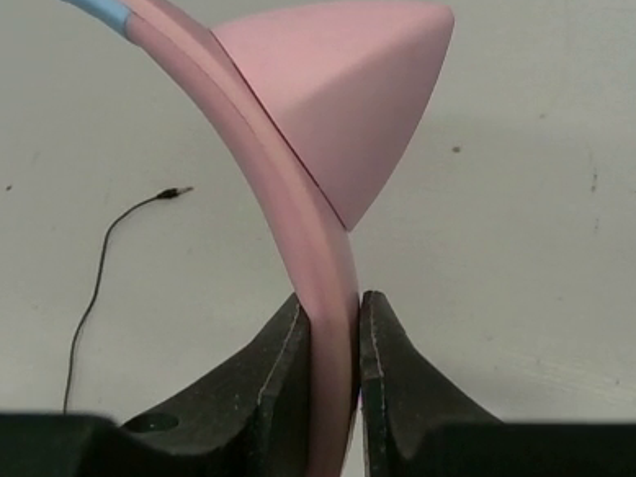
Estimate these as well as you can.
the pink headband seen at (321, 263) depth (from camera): 12.5 centimeters
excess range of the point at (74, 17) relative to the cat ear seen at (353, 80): 63.4 centimeters
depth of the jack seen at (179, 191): 61.6 centimeters
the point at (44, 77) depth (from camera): 74.4 centimeters
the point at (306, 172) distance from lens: 12.6 centimeters
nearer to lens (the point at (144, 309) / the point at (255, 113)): The point at (255, 113)
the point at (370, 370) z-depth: 9.9 centimeters
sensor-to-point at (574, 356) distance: 43.2 centimeters
